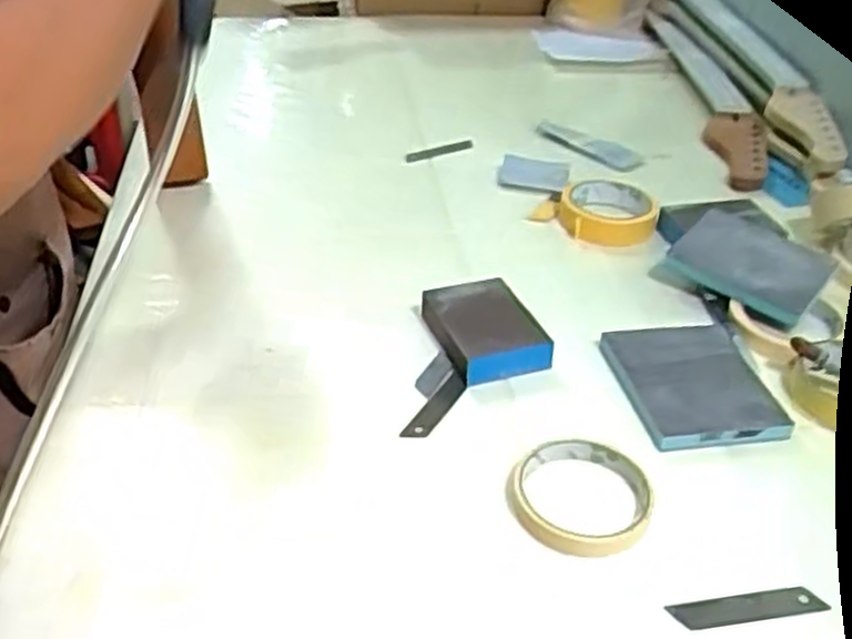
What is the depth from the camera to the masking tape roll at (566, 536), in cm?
53.6
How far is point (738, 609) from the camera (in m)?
0.48
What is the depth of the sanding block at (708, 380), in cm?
62.1
